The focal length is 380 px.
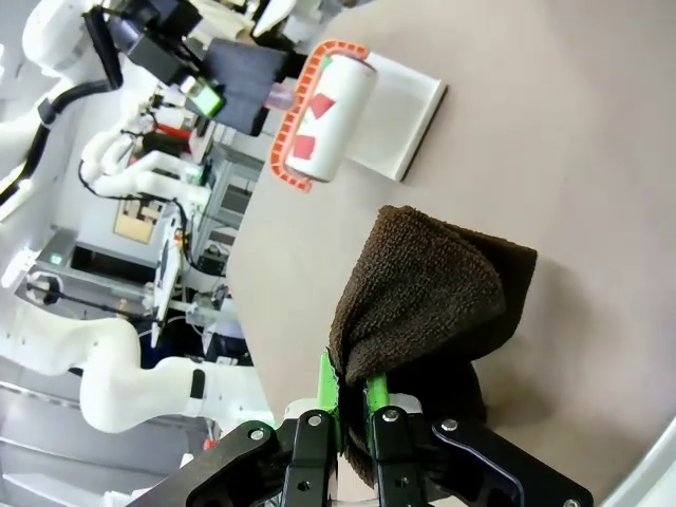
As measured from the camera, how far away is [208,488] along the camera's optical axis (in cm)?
7.7

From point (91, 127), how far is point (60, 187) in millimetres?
985

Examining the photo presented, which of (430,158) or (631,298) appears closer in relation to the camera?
(631,298)

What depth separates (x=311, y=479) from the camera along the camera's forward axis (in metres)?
0.078

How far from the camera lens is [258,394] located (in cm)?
70.1

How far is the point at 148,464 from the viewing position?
2.888 meters

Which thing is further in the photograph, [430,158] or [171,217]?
[171,217]

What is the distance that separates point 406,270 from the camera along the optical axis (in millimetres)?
126

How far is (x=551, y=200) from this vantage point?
0.221m

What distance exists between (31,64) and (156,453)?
3.699 meters

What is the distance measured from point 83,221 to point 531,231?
5665 millimetres

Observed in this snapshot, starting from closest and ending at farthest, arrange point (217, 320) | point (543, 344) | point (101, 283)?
point (543, 344) < point (217, 320) < point (101, 283)

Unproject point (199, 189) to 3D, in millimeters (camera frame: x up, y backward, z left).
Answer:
(370, -1927, 727)

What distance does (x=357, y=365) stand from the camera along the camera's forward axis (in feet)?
0.402

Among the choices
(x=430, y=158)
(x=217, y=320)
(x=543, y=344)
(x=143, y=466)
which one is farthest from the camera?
(x=143, y=466)

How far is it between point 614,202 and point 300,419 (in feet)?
0.669

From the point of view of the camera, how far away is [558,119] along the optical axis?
0.226 metres

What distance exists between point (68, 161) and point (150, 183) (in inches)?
146.06

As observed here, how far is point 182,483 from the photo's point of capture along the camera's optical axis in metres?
0.076

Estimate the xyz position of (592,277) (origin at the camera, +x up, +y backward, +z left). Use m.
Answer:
(-0.010, -0.186, -0.144)

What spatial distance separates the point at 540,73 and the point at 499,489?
0.286 meters

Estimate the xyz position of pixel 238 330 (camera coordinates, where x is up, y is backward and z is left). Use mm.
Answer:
(-423, -2268, 601)

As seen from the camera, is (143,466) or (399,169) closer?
(399,169)
